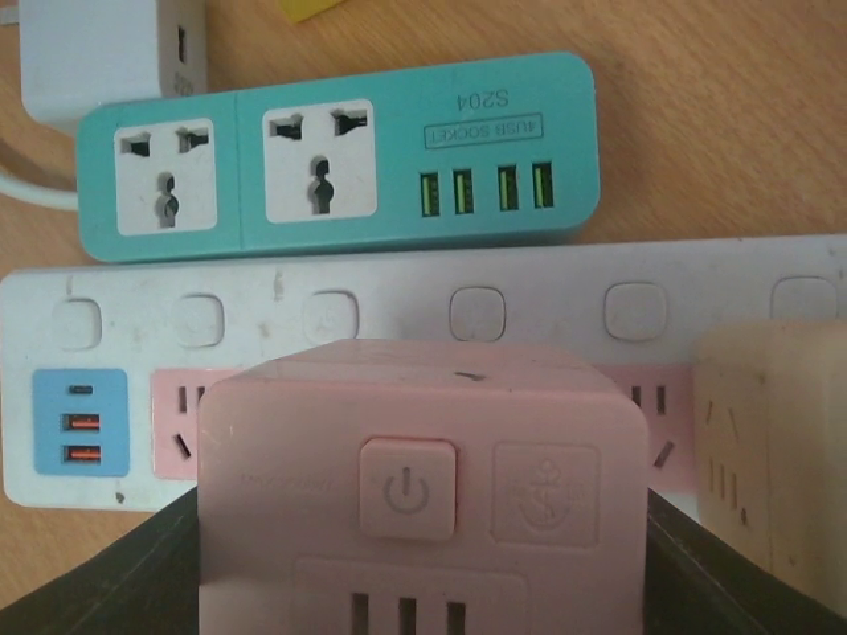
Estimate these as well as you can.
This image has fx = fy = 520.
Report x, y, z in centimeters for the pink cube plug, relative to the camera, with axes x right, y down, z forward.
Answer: (0.1, 2.4, 6.4)
